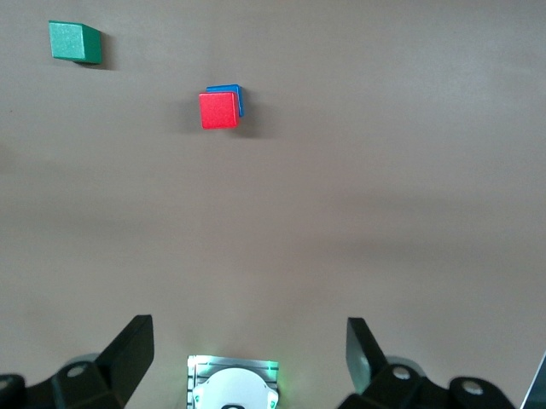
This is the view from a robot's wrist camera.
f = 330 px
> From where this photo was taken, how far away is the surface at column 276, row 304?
It's roughly 671 mm from the lens.
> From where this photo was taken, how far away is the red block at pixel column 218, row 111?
It's roughly 464 mm from the lens.
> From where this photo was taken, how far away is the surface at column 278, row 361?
It's roughly 715 mm from the lens.
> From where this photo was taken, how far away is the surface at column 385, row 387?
It's roughly 99 mm from the lens.
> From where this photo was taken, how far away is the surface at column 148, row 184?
It's roughly 595 mm from the lens.
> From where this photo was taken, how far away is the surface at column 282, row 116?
It's roughly 561 mm from the lens.
